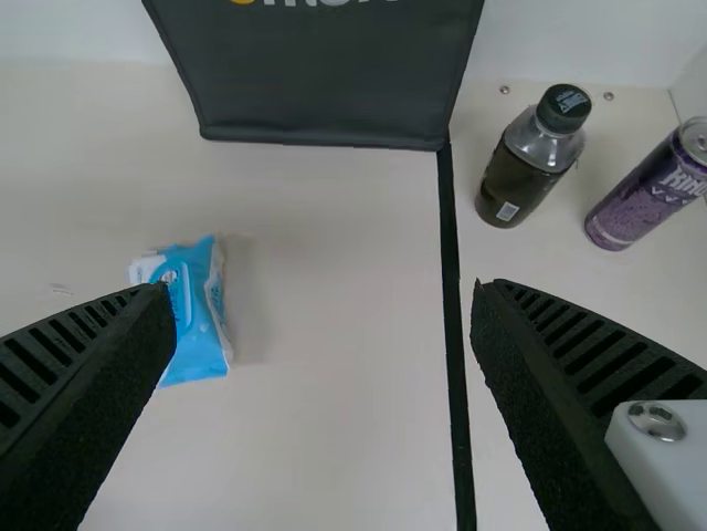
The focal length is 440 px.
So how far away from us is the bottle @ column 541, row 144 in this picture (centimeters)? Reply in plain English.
Looks like 37 cm.
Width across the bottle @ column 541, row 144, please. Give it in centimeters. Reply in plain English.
Probably around 7 cm.
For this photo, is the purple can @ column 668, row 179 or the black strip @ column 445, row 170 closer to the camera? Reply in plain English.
The purple can, I think.
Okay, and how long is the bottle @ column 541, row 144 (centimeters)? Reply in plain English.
That's around 16 cm.
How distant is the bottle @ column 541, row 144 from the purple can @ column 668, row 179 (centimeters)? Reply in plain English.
It's about 12 cm.
